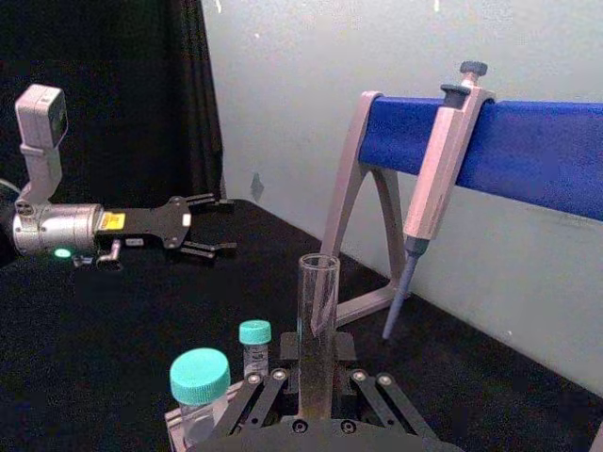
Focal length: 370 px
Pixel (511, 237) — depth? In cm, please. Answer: 39.3 centimeters
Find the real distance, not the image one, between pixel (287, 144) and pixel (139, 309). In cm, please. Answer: 41.4 centimeters
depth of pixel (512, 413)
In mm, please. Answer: 331 millimeters
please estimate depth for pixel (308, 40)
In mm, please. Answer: 610 millimeters
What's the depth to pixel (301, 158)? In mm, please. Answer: 706 millimeters
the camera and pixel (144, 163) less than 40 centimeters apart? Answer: no
